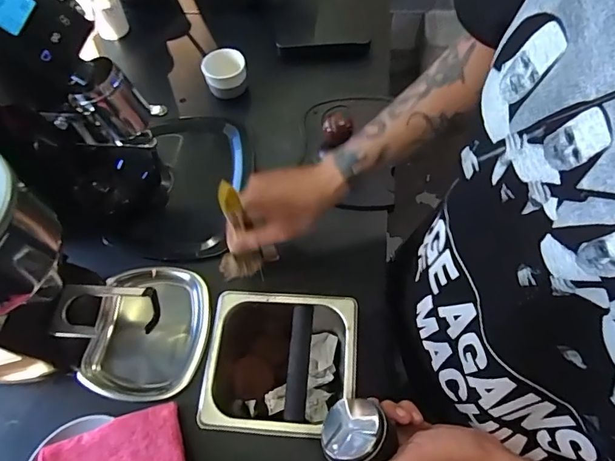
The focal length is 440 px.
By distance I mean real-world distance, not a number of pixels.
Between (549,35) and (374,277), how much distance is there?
1.329 feet

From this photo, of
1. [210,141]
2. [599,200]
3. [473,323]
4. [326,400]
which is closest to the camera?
[599,200]

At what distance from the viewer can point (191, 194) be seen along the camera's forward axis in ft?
2.43

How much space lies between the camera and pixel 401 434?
41.9 cm

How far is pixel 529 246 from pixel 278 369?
1.338ft

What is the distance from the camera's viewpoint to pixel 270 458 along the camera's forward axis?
48.6cm

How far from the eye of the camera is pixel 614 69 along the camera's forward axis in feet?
0.65

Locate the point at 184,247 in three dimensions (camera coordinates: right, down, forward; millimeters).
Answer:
(-166, 23, 597)

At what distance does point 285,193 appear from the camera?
488mm

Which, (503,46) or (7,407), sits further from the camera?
(7,407)

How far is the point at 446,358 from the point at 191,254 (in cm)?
34.6

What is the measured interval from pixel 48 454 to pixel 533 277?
1.627ft

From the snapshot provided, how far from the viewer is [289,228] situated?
49.6cm

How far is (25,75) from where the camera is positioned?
16.99 inches

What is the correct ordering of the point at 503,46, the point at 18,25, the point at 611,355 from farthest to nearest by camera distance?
the point at 18,25 → the point at 503,46 → the point at 611,355

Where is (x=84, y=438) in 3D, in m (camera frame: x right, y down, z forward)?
(-0.237, 0.221, 0.469)

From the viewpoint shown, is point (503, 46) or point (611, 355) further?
point (503, 46)

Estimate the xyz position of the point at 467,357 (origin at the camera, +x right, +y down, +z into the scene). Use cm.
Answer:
(13.8, 11.0, 38.1)

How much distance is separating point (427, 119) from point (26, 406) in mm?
551

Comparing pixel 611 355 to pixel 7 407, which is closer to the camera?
pixel 611 355

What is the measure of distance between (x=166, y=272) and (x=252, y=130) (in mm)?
265

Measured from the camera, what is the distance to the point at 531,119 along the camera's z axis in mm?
246

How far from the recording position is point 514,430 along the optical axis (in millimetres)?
397
